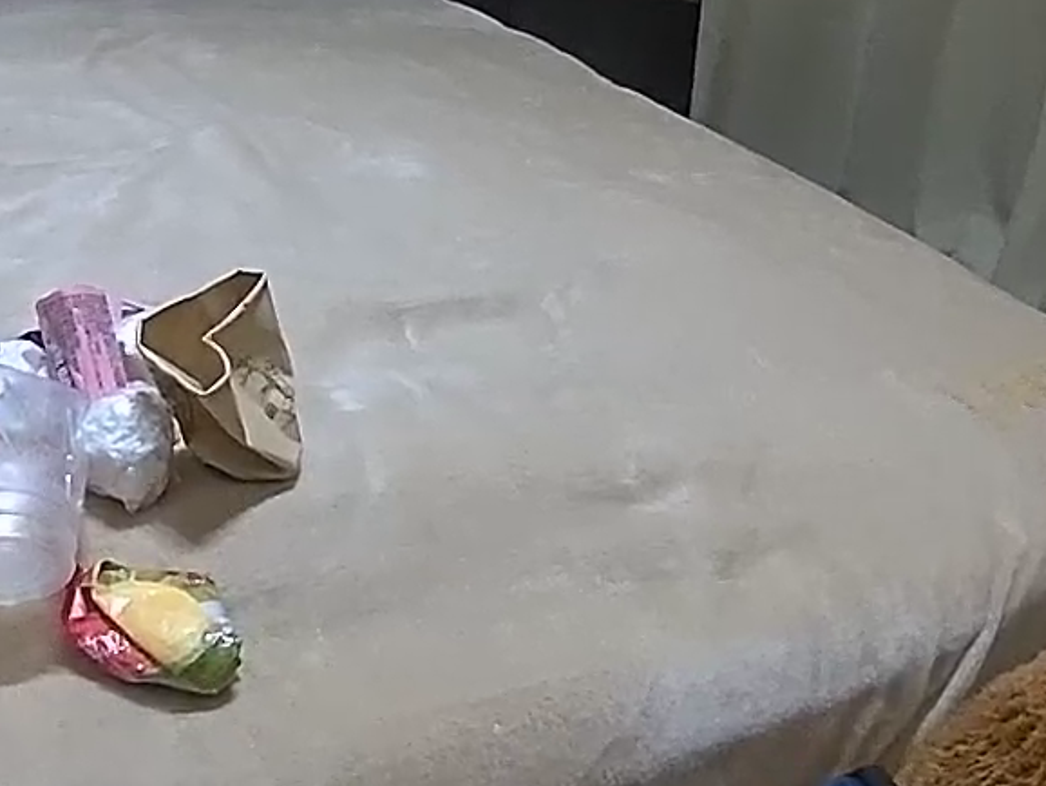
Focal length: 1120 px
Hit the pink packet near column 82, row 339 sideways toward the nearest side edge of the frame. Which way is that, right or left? Left
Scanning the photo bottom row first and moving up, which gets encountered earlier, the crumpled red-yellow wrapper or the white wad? The crumpled red-yellow wrapper
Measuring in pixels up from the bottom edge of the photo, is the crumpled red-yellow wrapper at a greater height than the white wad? No
